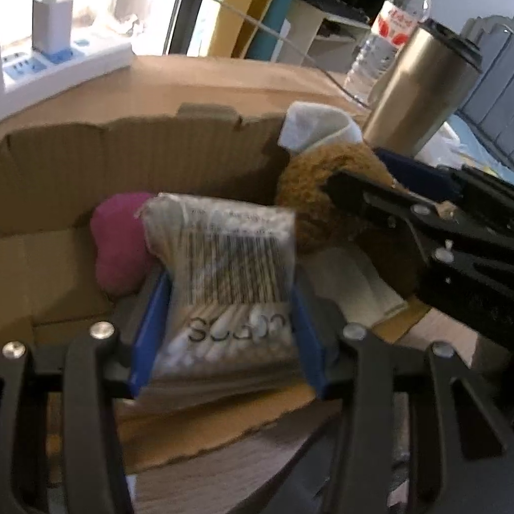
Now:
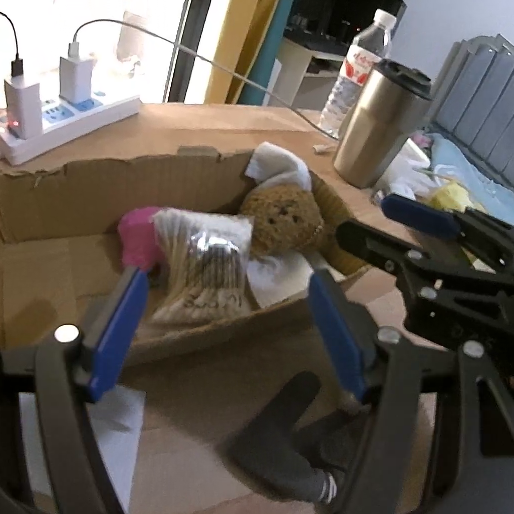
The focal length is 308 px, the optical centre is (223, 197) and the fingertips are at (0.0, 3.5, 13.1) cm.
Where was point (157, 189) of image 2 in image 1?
[147, 168]
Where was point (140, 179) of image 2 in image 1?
[123, 153]
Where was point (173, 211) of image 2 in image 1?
[171, 197]
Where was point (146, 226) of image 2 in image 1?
[129, 221]
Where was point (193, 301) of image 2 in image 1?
[207, 331]
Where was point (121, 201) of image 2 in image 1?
[96, 185]
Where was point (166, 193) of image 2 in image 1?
[159, 173]
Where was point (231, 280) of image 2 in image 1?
[272, 294]
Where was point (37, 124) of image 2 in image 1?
out of view
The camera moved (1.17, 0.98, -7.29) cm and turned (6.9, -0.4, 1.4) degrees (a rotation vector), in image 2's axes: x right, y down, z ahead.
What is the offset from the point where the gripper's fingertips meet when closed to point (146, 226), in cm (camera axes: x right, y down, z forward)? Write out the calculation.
Match in image 1: (129, 221)
Lens distortion: small
Corrected for the turn = (129, 221) rotated by (-6.9, 0.4, -1.4) degrees = (131, 261)
Shift in y = 261 - 226 = 35 px
Pixels from centre = 261 - 197 = 64 px
Depth = (focal length · move down - pixels from centre · move ahead) / shift = (308 · 0.98 - 64 · (-7.29)) / 35 = (301.84 - (-466.56)) / 35 = 768.4 / 35 = 22.0 cm
Right of the camera ≈ -5.7 cm
Down from the camera ≈ 2.1 cm
Offset = (right, down, depth) - fingertips = (-5.7, 2.1, 22.0) - (0.0, 3.5, 13.1) = (-5.7, -1.4, 8.9) cm
Between the fingers? no
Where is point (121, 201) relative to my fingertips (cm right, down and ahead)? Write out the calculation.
Match in image 1: (96, 185)
Lens distortion: small
Corrected for the turn = (96, 185) rotated by (-6.9, 0.4, -1.4) degrees = (98, 225)
Shift in y = 225 - 201 = 24 px
Pixels from centre = 225 - 197 = 28 px
Depth = (focal length · move down - pixels from centre · move ahead) / shift = (308 · 0.98 - 28 · (-7.29)) / 24 = (301.84 - (-204.12)) / 24 = 505.96 / 24 = 21.1 cm
Right of the camera ≈ -7.3 cm
Down from the camera ≈ 0.3 cm
Offset = (right, down, depth) - fingertips = (-7.3, 0.3, 21.1) - (0.0, 3.5, 13.1) = (-7.3, -3.2, 8.0) cm
Between the fingers? no
